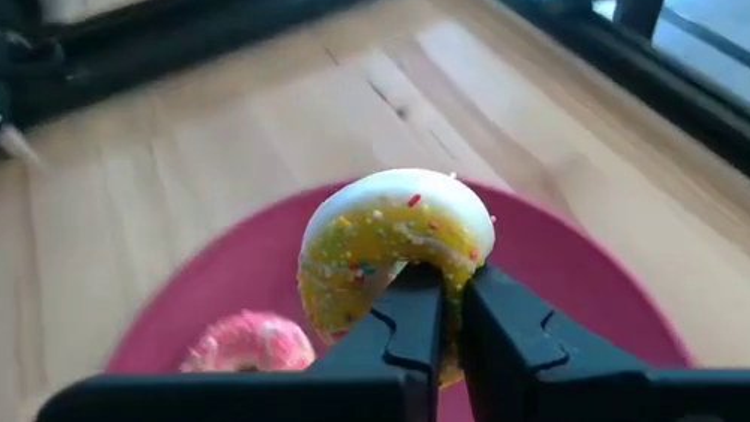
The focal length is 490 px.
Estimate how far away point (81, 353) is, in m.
0.198
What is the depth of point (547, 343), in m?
0.064
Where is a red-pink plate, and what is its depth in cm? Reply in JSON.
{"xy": [238, 276], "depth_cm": 19.4}
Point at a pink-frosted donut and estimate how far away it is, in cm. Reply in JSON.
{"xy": [255, 341], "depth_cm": 17.4}
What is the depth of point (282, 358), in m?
0.169
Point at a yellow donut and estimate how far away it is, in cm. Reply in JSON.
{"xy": [404, 216], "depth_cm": 9.0}
